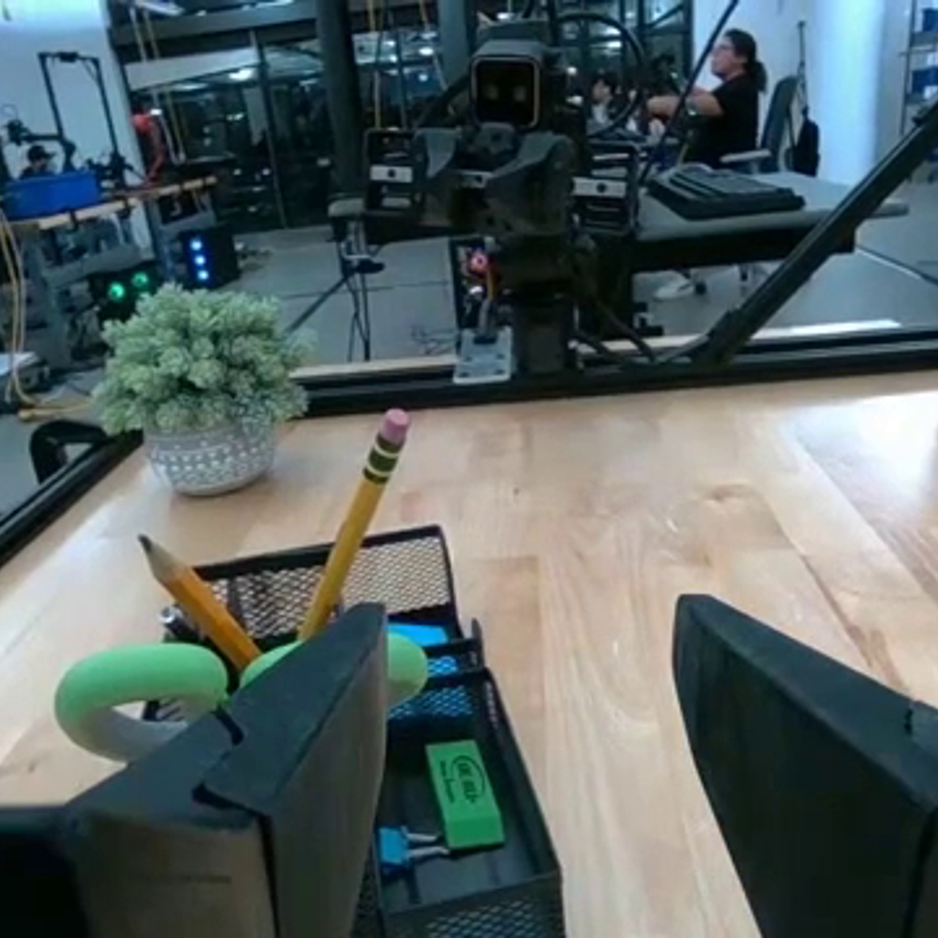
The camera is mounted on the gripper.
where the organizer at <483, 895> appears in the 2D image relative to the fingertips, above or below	below
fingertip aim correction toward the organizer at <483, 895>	0 mm to the left and 141 mm down
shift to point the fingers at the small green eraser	2 mm to the left and 162 mm down
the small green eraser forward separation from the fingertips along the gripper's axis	145 mm
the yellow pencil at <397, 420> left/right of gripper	left
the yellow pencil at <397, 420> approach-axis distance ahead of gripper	116 mm
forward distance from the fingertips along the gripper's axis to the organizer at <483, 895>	91 mm
